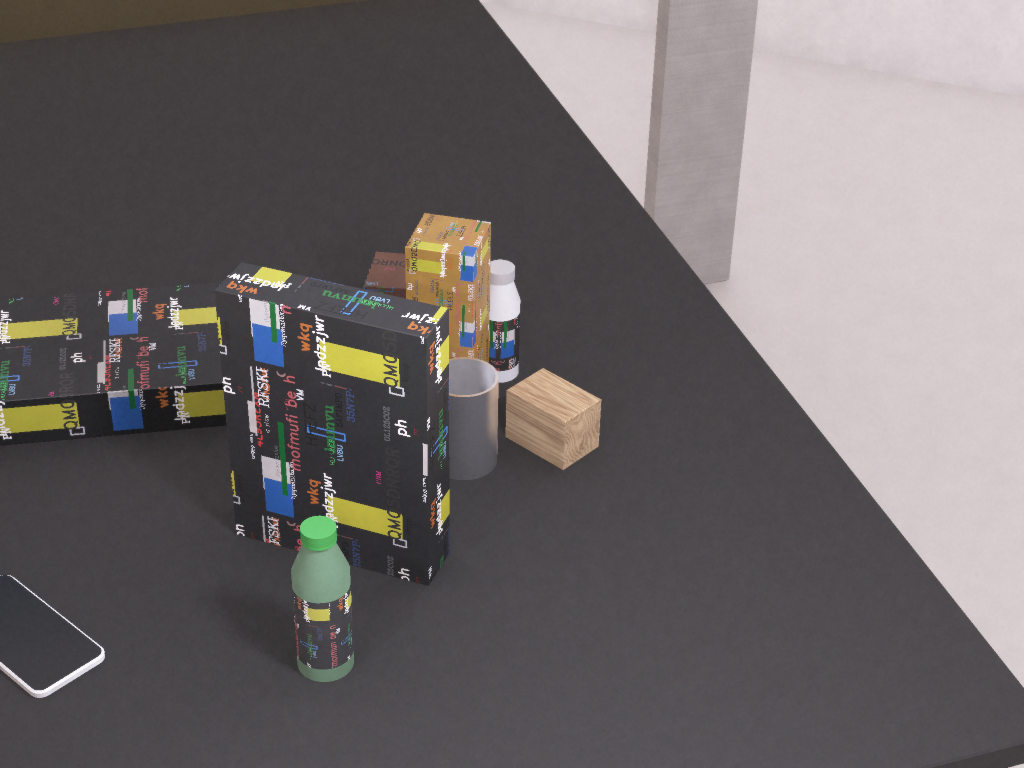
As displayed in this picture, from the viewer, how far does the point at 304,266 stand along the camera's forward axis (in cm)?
211.1

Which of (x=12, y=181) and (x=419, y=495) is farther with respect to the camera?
(x=12, y=181)

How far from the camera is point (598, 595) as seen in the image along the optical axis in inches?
65.04

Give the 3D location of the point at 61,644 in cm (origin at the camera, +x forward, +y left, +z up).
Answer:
(157.4, 39.5, -22.8)

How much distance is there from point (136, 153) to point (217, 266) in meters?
0.309

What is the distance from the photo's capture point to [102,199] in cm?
223.0

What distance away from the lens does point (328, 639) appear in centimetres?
152.6

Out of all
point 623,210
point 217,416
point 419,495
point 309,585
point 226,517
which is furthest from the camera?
point 623,210

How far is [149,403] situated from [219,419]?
2.90 inches

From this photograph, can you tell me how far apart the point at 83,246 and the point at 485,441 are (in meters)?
0.647

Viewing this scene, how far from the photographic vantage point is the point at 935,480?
323.8cm

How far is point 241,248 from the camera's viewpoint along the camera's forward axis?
2141 mm

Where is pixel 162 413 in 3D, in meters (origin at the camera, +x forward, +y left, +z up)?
(1.830, 0.356, -0.030)

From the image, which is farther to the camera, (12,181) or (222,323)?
(12,181)

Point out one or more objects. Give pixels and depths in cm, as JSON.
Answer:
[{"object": "block", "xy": [553, 418], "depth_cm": 177.8}, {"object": "box", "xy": [337, 417], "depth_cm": 158.3}]

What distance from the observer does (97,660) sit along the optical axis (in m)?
1.562

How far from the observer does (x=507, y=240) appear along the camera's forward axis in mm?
2168

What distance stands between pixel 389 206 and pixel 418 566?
70.2cm
